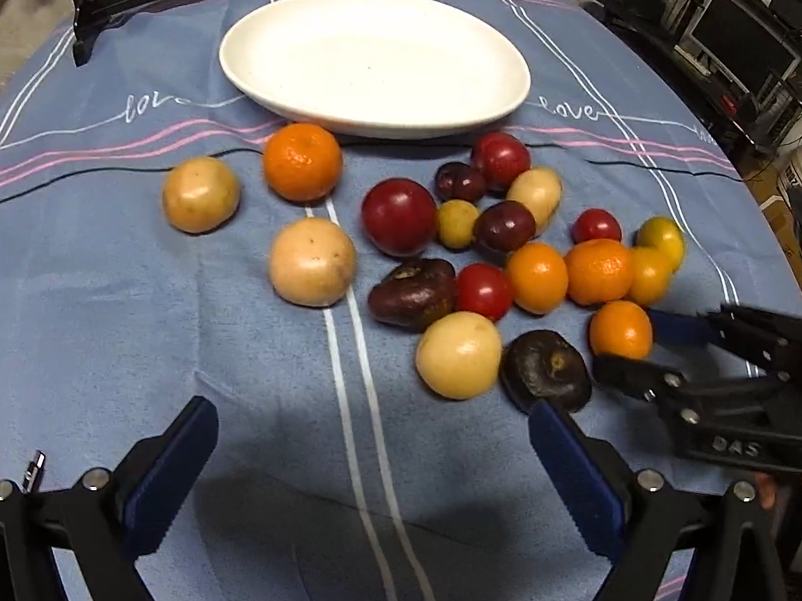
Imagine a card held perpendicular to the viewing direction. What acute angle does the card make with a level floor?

about 27 deg

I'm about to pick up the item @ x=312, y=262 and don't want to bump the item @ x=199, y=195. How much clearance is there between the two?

about 4cm

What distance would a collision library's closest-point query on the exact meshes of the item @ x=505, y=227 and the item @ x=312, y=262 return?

about 6cm

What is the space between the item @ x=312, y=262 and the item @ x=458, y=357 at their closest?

about 4cm

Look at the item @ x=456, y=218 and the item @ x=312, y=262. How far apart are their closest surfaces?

about 5cm

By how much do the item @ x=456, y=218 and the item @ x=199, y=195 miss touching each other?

about 11cm

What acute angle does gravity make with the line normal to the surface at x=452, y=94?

about 2 deg

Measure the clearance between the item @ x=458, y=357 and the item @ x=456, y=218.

about 5cm

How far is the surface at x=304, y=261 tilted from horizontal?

about 21 deg

